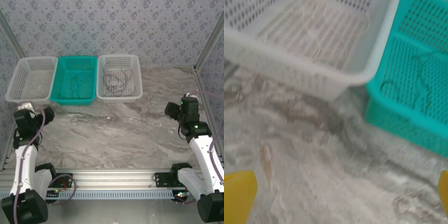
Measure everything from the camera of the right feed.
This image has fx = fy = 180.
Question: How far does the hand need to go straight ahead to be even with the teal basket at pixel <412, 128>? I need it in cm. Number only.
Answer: 14.6

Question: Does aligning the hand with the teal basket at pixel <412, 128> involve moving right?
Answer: yes

